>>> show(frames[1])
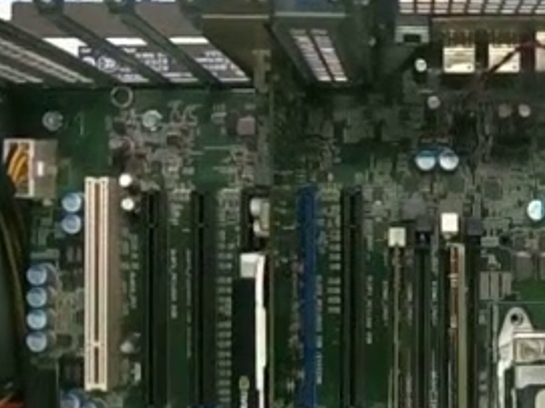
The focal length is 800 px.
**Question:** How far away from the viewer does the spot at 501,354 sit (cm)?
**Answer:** 31.5 centimetres

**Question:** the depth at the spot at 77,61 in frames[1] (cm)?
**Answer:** 30.0 centimetres

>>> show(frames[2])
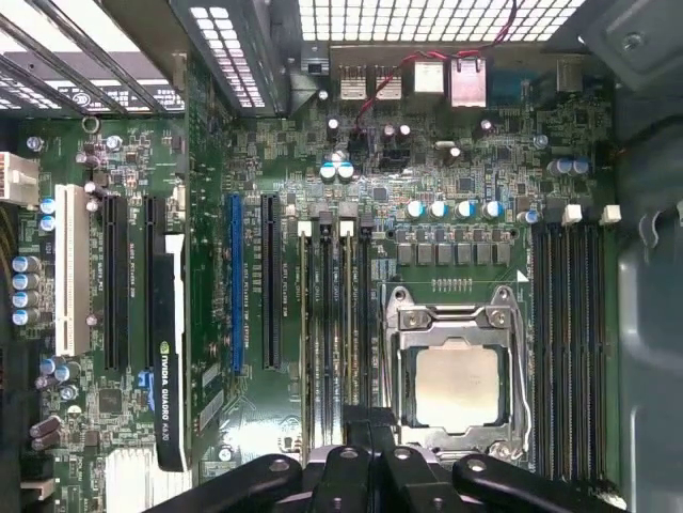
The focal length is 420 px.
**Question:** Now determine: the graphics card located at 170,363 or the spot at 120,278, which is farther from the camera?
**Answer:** the spot at 120,278

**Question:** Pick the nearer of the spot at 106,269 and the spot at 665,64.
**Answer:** the spot at 665,64

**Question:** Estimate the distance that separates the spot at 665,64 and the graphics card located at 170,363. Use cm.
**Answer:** 22.0 centimetres

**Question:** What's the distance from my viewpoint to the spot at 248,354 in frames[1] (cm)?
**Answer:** 26.5 centimetres

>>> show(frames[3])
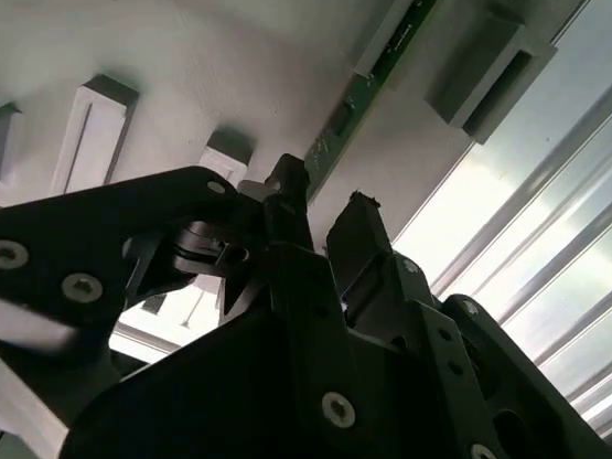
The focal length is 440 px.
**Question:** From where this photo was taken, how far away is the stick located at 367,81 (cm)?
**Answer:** 14.4 centimetres

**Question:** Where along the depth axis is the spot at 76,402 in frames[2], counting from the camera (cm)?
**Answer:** 22.1 centimetres

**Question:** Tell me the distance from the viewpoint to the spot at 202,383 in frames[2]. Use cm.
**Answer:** 16.6 centimetres

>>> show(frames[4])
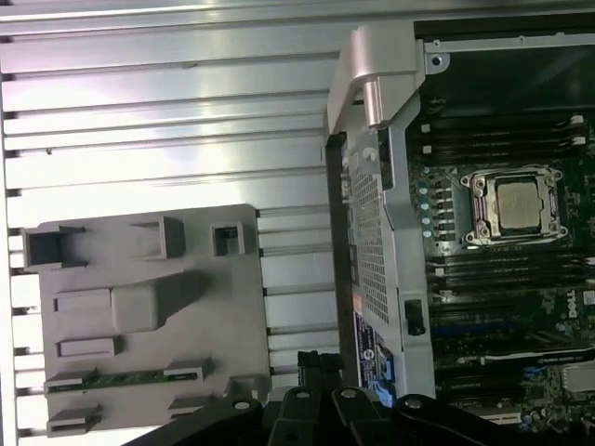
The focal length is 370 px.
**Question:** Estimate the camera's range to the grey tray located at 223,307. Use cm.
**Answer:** 36.3 centimetres

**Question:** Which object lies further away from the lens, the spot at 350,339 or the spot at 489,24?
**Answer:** the spot at 350,339

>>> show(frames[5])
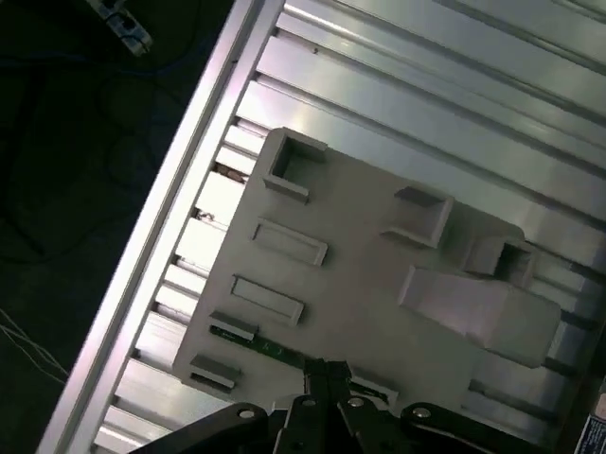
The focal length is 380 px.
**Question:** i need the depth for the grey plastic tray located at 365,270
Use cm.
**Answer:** 28.8 centimetres

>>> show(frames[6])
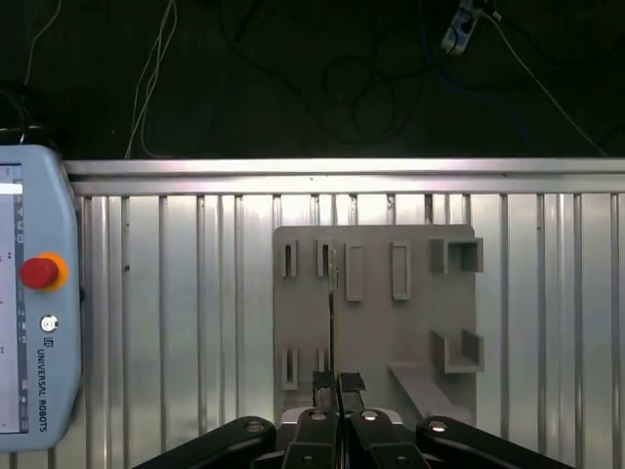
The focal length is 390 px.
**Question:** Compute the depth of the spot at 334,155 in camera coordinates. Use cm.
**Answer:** 123.9 centimetres

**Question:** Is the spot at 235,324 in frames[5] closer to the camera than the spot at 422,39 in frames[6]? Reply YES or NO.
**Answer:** YES

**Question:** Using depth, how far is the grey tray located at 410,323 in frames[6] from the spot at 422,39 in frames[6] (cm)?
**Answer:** 115.0 centimetres

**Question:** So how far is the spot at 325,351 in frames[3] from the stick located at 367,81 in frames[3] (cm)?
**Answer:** 9.9 centimetres

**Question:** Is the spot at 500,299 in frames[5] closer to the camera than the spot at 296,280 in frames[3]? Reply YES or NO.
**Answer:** NO

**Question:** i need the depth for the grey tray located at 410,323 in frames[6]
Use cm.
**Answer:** 39.7 centimetres

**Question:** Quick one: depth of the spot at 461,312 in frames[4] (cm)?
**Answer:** 35.2 centimetres

